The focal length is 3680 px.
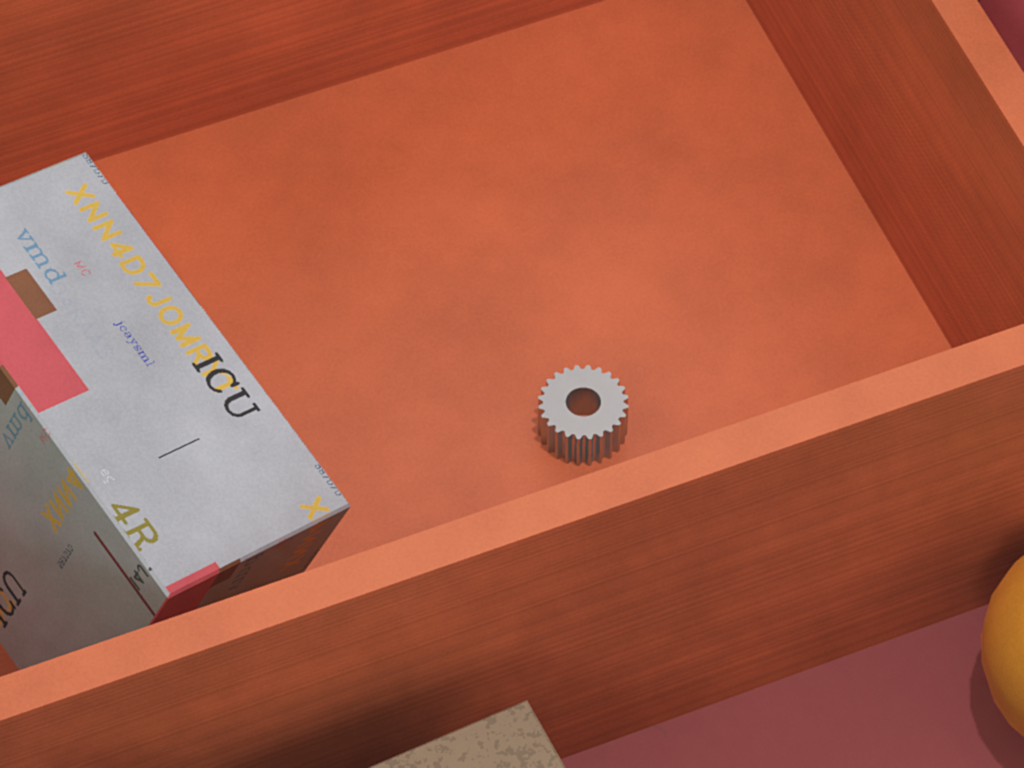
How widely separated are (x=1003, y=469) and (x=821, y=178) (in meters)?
0.172

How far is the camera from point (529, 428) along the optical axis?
3.550 feet

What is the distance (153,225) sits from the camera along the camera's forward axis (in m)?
1.126

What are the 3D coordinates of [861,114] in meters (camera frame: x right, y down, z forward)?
(0.105, -0.081, 1.108)

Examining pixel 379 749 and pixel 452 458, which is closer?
pixel 379 749

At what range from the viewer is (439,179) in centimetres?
113.6

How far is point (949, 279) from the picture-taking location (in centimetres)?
108.1

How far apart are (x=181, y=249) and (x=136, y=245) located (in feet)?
0.464

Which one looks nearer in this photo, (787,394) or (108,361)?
(108,361)

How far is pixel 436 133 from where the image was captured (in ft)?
3.760

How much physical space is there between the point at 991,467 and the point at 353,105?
0.266 m

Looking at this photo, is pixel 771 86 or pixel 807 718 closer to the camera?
pixel 807 718

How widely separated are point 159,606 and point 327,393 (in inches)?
6.88

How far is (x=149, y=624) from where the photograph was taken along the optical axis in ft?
3.060

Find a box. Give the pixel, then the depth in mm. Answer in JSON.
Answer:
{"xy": [129, 434], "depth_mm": 944}

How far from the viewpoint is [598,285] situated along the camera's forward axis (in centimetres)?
111.2

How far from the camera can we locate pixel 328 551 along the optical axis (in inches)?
41.63

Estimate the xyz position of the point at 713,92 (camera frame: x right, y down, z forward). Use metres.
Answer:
(0.063, -0.092, 1.156)
